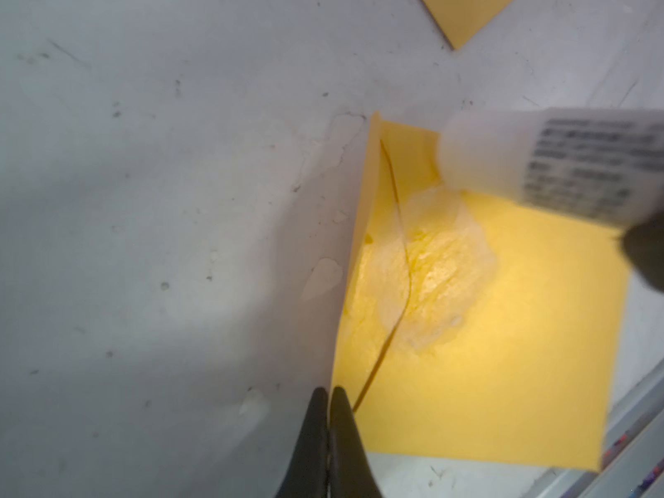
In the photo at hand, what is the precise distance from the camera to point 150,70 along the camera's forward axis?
0.292 ft

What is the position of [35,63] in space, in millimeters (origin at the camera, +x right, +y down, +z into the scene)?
(-87, -51, 80)

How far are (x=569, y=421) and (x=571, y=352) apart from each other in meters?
0.031

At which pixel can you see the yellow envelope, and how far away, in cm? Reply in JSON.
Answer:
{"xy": [521, 365], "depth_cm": 12.7}

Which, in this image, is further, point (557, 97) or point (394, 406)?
point (557, 97)

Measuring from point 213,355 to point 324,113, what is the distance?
9.0 cm

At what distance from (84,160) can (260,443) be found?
102 mm

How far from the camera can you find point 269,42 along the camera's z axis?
0.327ft

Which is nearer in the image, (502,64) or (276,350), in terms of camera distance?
(276,350)

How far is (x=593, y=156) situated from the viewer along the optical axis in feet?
0.197

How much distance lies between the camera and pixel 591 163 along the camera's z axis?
60 millimetres

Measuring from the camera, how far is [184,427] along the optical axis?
90 millimetres

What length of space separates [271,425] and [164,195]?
0.266 ft

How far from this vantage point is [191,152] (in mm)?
92

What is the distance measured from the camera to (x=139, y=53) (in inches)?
3.47

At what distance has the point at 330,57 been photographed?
10.6 centimetres

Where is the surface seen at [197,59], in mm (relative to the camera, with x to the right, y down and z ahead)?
(-45, -60, 93)

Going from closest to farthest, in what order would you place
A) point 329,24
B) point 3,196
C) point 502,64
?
point 3,196 < point 329,24 < point 502,64
